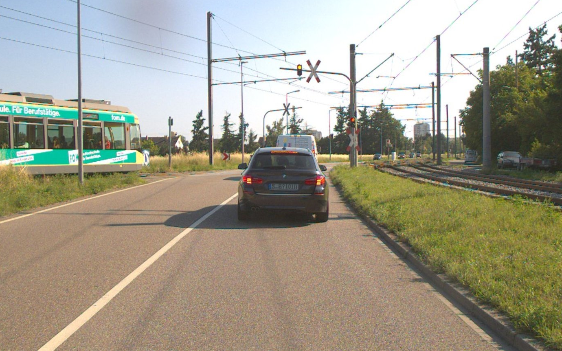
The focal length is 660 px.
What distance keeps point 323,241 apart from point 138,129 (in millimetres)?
23335

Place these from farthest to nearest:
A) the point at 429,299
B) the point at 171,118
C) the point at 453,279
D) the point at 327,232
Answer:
the point at 171,118 → the point at 327,232 → the point at 453,279 → the point at 429,299

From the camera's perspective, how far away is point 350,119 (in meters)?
37.1

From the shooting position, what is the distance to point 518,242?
814 cm

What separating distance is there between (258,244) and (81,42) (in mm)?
13134

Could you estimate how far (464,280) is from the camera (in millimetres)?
7135

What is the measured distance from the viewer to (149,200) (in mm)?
17697

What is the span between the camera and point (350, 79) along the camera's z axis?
40.5 m

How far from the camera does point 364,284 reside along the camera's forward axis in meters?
7.40

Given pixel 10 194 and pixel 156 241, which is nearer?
pixel 156 241

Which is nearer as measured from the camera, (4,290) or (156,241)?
(4,290)

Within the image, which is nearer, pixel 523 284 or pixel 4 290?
pixel 523 284

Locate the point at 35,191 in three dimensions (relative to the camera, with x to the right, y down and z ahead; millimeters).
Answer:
(-6682, 426, 17772)

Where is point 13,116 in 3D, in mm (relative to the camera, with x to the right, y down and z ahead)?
(-10440, -2201, 25393)

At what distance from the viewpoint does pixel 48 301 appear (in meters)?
6.42

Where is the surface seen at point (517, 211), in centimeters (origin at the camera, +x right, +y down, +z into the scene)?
(361, 53, 1013)

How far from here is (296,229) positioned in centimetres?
1222

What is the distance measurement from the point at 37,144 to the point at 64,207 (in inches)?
473

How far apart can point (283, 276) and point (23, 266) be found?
3.25 m

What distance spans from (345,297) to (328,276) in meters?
1.03

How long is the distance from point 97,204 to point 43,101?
1233 cm

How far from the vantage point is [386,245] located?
10.4 m

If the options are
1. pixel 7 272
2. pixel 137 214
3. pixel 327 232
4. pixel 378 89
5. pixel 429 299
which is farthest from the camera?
pixel 378 89
